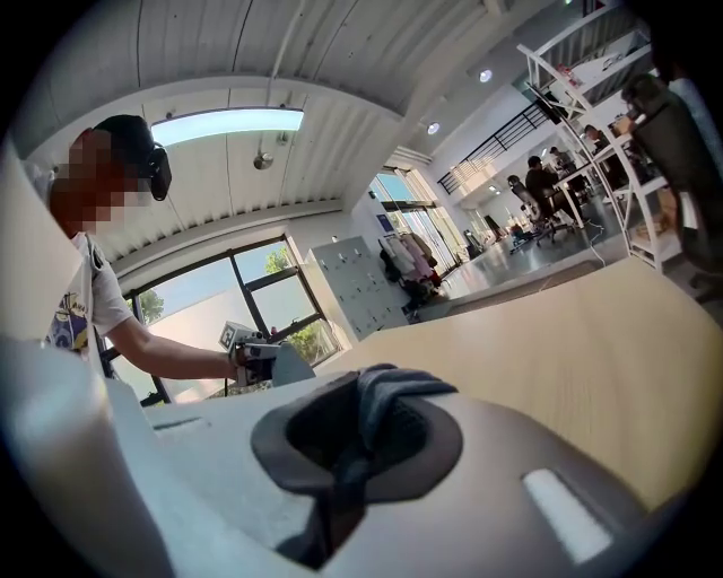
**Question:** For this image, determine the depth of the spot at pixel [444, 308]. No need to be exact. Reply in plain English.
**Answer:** The spot at pixel [444, 308] is at a depth of 99 in.

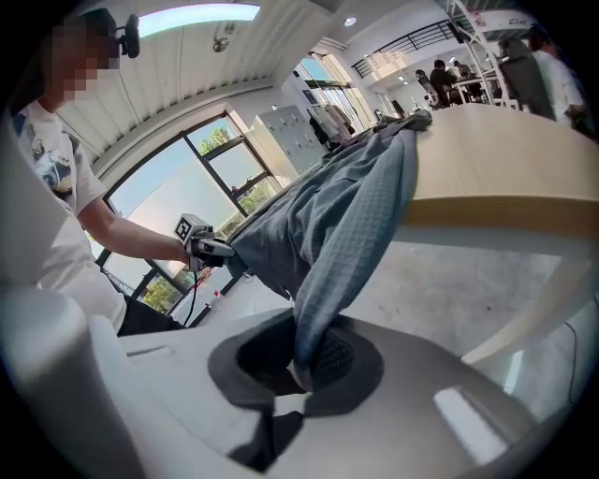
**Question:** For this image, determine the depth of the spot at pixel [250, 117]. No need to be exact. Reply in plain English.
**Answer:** The spot at pixel [250, 117] is at a depth of 80 in.

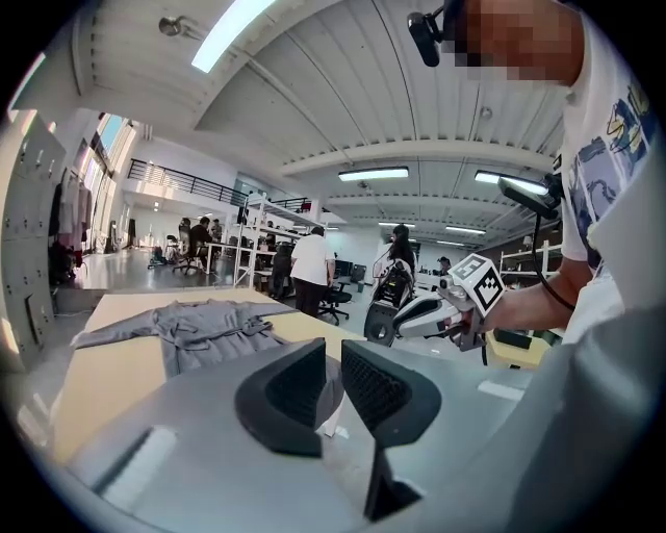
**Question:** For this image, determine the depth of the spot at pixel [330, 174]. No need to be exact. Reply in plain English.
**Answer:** The spot at pixel [330, 174] is at a depth of 124 in.

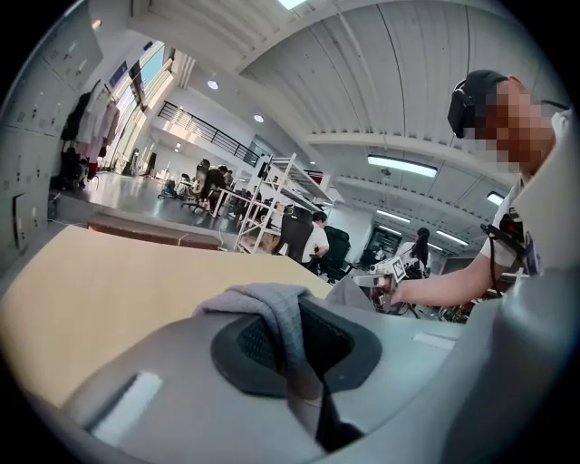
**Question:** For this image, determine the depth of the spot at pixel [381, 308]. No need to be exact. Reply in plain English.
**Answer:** The spot at pixel [381, 308] is at a depth of 13 in.

